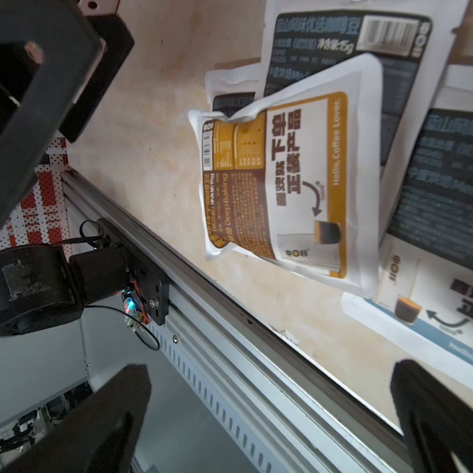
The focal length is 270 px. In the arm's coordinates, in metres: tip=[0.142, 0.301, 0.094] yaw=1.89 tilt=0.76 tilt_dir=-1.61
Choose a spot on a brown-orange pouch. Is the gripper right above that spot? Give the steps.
Brown-orange pouch: pixel (295, 184)
Going straight down, the gripper lands at: (363, 300)
Gap right in the image: about -0.025 m
Gap up in the image: about 0.063 m
Image right, in the arm's axes = (cos(yaw), sin(yaw)) = (cos(1.89), sin(1.89)) = (-0.314, 0.949)
Image up, in the arm's axes = (-sin(yaw), cos(yaw)) = (-0.949, -0.314)
Move = gap right * image right + gap up * image up = -0.025 * (-0.314, 0.949) + 0.063 * (-0.949, -0.314) = (-0.052, -0.044) m
Goal = tip + move = (0.142, 0.301) + (-0.052, -0.044) = (0.090, 0.257) m
Distance to move = sqrt((-0.052)^2 + (-0.044)^2) = 0.068 m
Lined up (within 0.02 m)? 0.068 >= 0.02, so no
